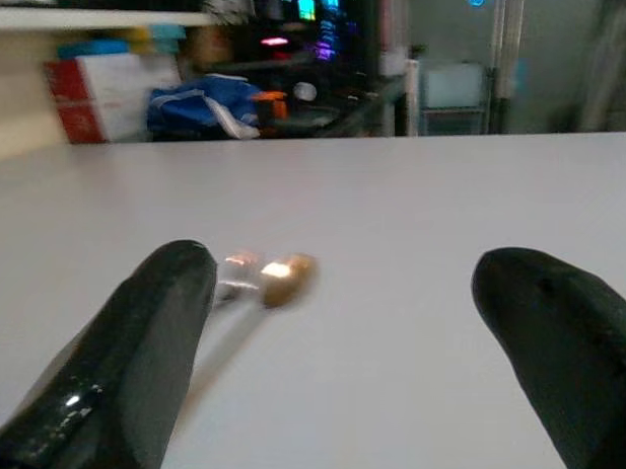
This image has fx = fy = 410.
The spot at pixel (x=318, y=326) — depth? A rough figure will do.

around 28 centimetres

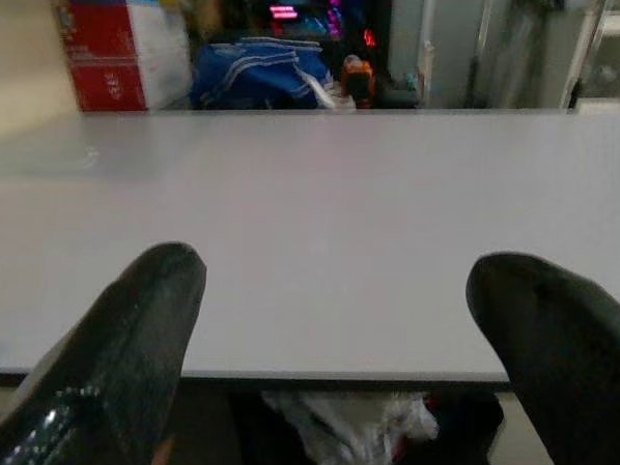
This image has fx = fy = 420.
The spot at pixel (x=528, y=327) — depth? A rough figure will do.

around 8 centimetres

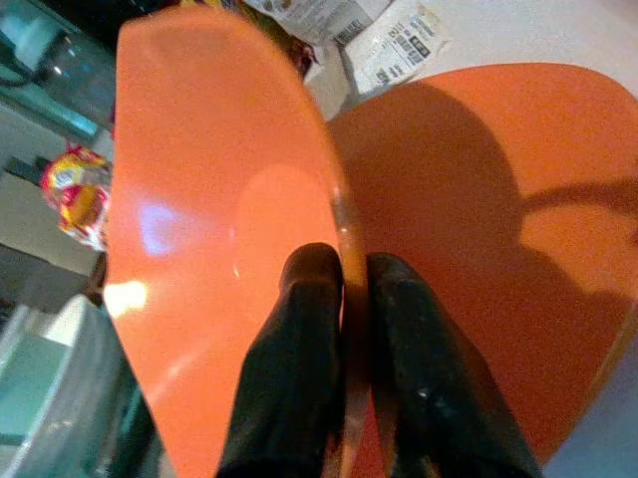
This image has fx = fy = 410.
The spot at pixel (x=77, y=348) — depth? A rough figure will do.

around 27 centimetres

